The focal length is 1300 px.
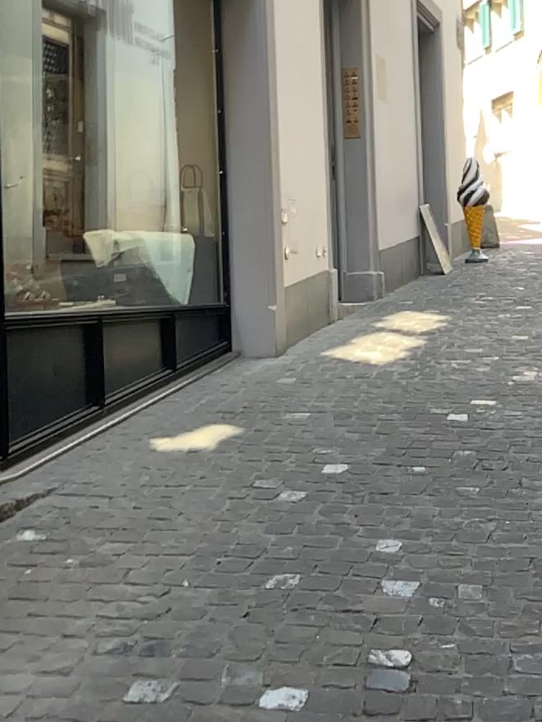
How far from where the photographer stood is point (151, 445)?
16.2 feet

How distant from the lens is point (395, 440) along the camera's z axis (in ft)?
16.0

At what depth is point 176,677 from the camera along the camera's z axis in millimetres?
2981

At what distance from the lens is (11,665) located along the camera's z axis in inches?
122

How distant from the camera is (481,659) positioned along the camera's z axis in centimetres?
297

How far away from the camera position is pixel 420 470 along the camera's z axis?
14.7ft

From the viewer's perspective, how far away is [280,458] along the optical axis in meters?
4.71

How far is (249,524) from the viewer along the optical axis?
398cm
